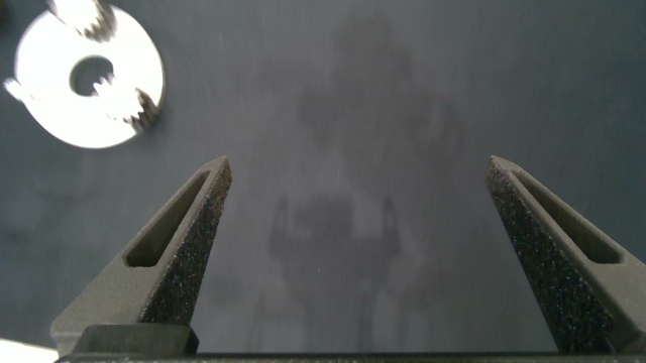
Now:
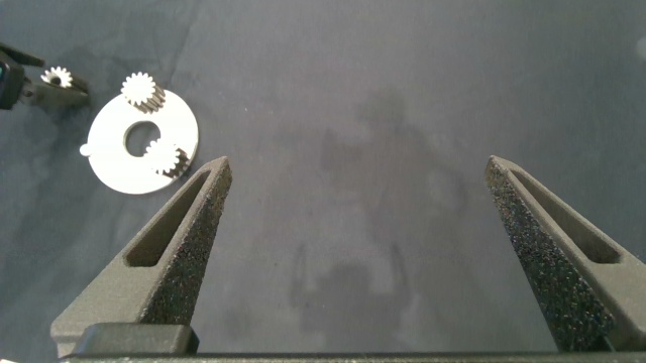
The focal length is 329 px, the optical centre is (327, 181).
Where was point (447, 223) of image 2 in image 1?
[455, 178]
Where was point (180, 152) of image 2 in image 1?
[144, 99]
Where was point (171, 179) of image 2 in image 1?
[135, 132]
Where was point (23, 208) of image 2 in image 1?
out of view
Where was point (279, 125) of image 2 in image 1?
[262, 62]
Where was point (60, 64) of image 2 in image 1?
out of view
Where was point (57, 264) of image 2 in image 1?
[5, 230]
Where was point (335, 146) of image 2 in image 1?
[331, 89]
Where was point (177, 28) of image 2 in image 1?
out of view
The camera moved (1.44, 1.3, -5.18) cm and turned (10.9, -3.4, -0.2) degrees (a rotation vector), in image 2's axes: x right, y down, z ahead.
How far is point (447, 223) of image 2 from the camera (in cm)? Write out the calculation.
Same point in image 1: (455, 178)
Lens distortion: small
Corrected for the turn = (455, 178) rotated by (-10.9, 3.4, 0.2) degrees = (480, 243)
Shift in x = 480 - 447 = 33 px
Pixels from centre = 480 - 327 = 153 px
Depth = (focal length * move right - pixels from centre * move ahead) / shift = (329 * 1.44 - 153 * (-5.18)) / 33 = (473.76 - (-792.54)) / 33 = 1266.3 / 33 = 38.4 cm
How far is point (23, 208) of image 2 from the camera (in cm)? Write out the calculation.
Same point in image 1: out of view, so can't triangulate
Estimated depth ≈ 40.1 cm
